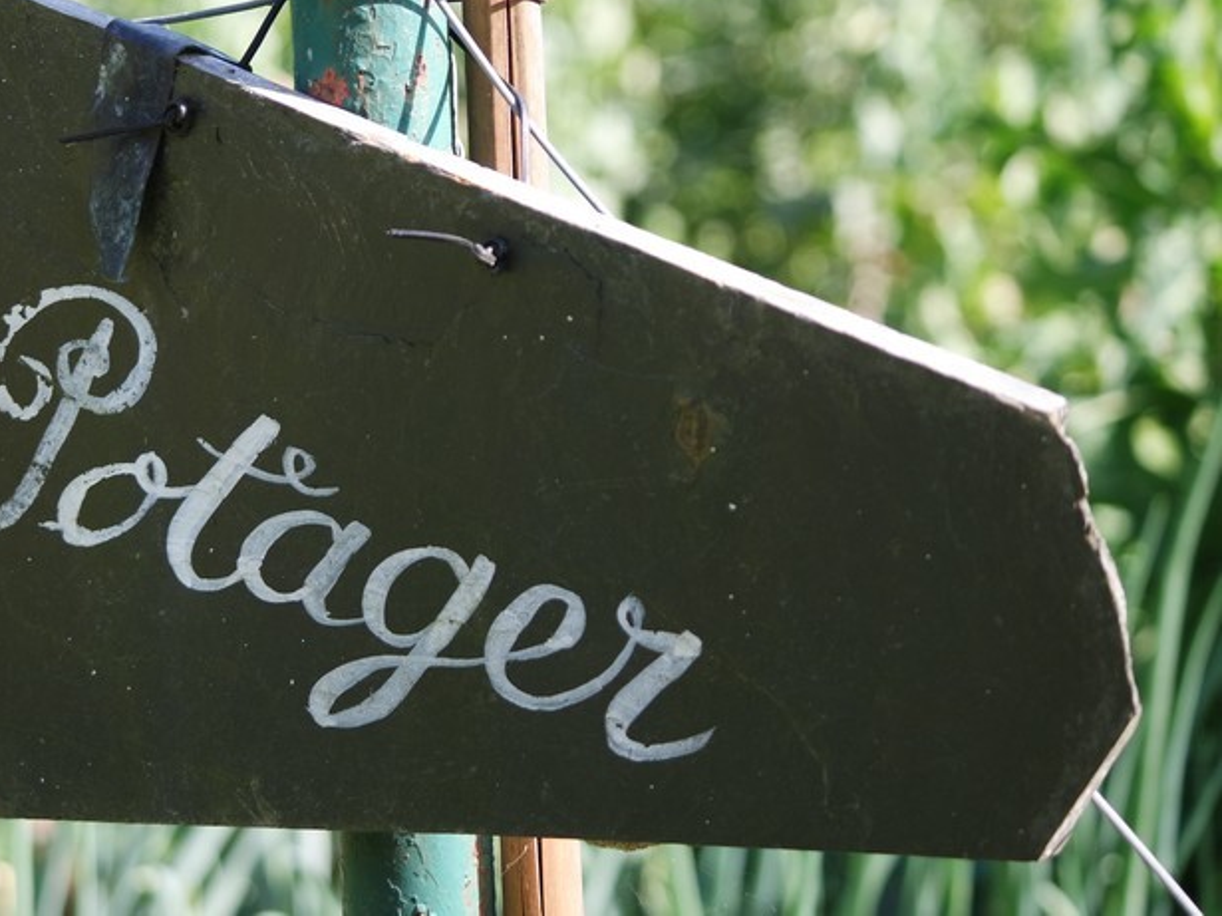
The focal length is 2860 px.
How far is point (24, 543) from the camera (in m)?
0.716
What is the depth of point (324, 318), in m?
0.674
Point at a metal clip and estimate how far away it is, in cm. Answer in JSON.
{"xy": [132, 130], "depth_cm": 67.6}
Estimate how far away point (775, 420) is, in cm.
63.5
